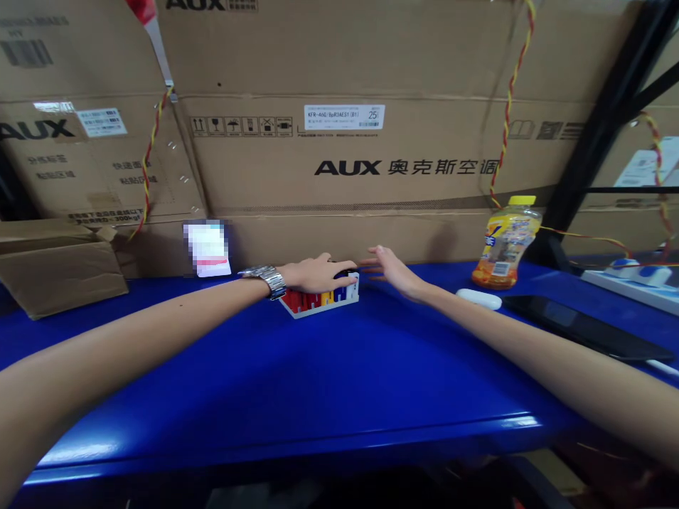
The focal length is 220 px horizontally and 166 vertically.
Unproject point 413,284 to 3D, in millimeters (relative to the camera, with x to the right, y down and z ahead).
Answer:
(99, 57, 329)

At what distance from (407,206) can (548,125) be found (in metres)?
0.323

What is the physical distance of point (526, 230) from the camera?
16.23 inches

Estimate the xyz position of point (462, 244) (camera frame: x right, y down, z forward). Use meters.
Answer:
(0.299, -0.031, 0.604)

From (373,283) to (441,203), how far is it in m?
0.287

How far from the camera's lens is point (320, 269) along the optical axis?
0.976 ft

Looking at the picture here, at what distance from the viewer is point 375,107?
15.90 inches

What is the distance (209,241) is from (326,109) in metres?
0.407

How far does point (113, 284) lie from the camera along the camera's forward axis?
34.8 centimetres

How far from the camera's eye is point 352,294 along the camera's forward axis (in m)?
0.376

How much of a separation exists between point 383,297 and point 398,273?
0.103m

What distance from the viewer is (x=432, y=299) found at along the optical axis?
12.43 inches

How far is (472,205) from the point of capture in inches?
21.80

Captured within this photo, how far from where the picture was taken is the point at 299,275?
272 millimetres

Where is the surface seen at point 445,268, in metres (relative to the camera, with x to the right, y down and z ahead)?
(0.253, 0.047, 0.590)

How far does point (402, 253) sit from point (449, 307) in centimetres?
28.1

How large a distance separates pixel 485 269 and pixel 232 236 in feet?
1.712

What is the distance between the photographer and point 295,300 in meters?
0.319
